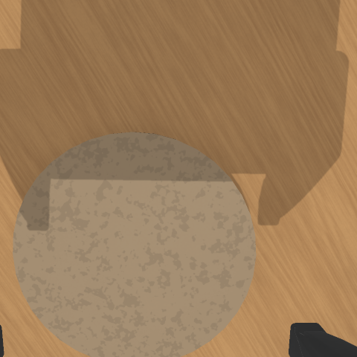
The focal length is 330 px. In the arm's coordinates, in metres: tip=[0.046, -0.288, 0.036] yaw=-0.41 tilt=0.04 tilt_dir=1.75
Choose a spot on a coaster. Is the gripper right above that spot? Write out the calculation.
Coaster: pixel (134, 247)
Where the gripper would land: (148, 278)
Error right in the image ~ -0.006 m
Error up in the image ~ 0.013 m
Image right, in the arm's axes = (cos(yaw), sin(yaw)) = (cos(-0.41), sin(-0.41)) = (0.917, -0.399)
Image up, in the arm's axes = (-sin(yaw), cos(yaw)) = (0.399, 0.917)
Move = error right * image right + error up * image up = -0.006 * (0.917, -0.399) + 0.013 * (0.399, 0.917) = (0.000, 0.014) m
Target = tip + move = (0.046, -0.288) + (0.000, 0.014) = (0.046, -0.274) m
Length of the move = sqrt(0.000**2 + 0.014**2) = 0.014 m
Lined up (within 0.02 m)? 0.014 < 0.02, so yes
